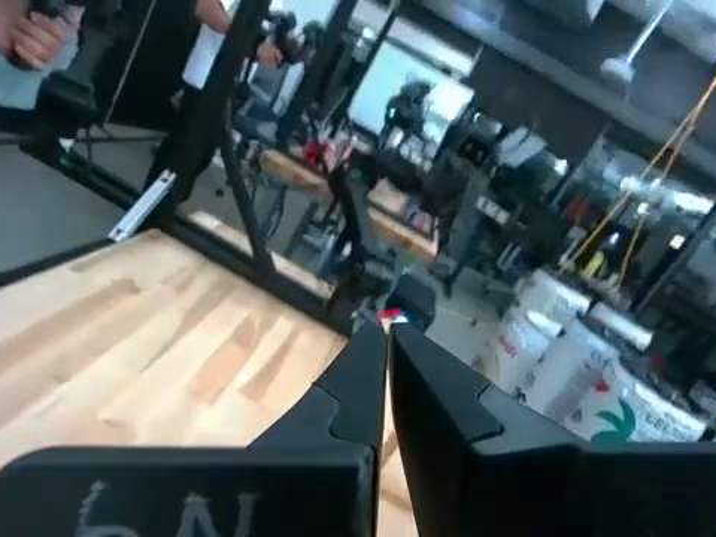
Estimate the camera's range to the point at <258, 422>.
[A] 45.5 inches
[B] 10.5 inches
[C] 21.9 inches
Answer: C
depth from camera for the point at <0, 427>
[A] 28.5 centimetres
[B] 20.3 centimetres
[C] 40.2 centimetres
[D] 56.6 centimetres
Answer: C
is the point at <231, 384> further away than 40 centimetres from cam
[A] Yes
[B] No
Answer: A
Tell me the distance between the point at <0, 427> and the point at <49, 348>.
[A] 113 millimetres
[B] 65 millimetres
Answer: A
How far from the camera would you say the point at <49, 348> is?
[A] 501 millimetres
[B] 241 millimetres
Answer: A
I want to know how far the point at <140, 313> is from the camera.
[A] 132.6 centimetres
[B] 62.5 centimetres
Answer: B
